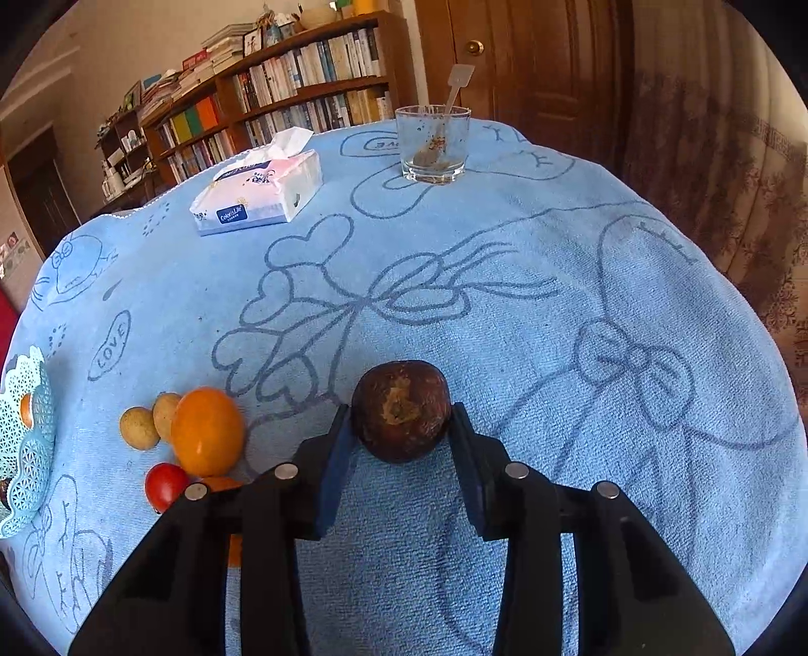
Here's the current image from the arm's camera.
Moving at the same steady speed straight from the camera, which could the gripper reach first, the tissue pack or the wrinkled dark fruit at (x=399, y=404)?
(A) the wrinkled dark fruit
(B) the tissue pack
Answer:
A
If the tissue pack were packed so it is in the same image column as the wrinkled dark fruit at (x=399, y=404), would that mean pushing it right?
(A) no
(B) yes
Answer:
B
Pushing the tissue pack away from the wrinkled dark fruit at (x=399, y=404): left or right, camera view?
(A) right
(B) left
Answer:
B
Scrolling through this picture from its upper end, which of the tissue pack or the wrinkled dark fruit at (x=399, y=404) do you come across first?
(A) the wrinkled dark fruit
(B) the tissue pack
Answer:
B
